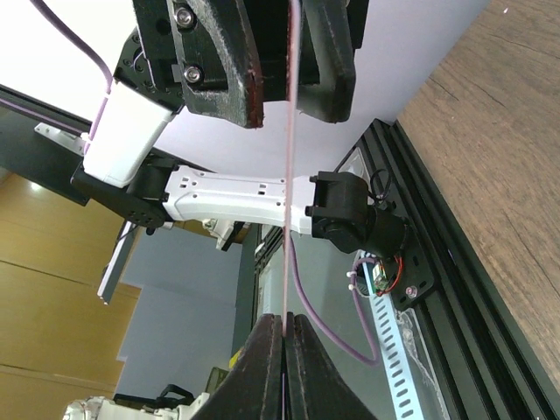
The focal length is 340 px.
Between the surface at x=455, y=318 and the surface at x=182, y=271, which is at greater depth? surface at x=182, y=271
How far is the surface at x=373, y=314 from where the picture was taken, in millimeters? Digits only. 482
Tell me how much more distant the surface at x=447, y=270 is than the surface at x=259, y=349. Report lengths in millimeters. Digits only. 324
Could you estimate how far the surface at x=478, y=122 is from the camera, in millimeters? Digits only. 434
